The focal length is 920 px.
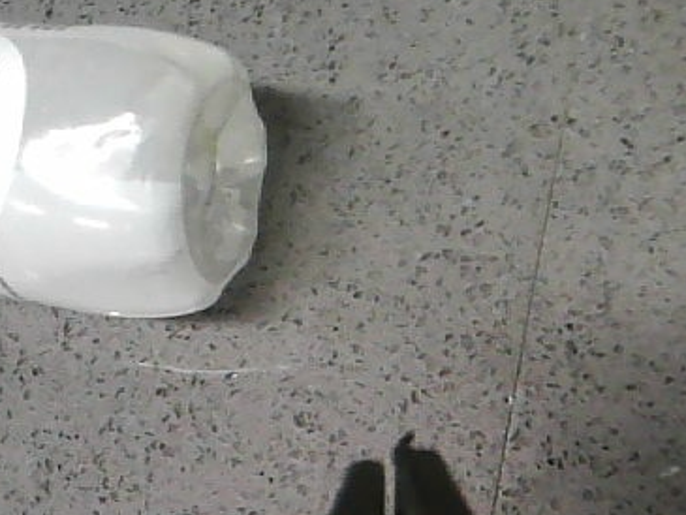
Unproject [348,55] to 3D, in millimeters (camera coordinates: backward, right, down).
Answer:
(-283, 2, -62)

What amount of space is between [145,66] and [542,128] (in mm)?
113

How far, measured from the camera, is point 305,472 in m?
0.24

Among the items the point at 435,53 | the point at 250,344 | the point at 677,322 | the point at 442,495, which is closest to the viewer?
the point at 442,495

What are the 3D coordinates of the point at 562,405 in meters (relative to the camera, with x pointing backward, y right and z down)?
(-0.232, 0.056, 0.038)

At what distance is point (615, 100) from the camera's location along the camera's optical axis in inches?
10.21

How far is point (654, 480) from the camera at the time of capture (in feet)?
0.73

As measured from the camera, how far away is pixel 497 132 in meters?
0.26

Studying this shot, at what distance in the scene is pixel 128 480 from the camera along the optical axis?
0.818 ft

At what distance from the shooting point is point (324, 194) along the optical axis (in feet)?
0.88

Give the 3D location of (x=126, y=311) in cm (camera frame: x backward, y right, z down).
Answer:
(-22.9, -5.3, 1.3)

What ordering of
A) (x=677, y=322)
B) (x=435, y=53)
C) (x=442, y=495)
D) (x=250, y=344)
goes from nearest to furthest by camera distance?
(x=442, y=495) < (x=677, y=322) < (x=250, y=344) < (x=435, y=53)

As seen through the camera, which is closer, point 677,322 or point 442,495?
point 442,495

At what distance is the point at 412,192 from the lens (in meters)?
0.26

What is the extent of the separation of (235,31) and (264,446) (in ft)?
0.43

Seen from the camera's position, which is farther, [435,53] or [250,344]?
[435,53]

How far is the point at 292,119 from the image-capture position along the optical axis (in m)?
0.28

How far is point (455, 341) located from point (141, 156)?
0.10 meters

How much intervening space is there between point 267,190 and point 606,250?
0.323 feet

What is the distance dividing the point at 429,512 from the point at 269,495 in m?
0.15

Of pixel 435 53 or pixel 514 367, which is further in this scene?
pixel 435 53

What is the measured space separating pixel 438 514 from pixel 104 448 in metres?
0.18

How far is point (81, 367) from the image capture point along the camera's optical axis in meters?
0.26
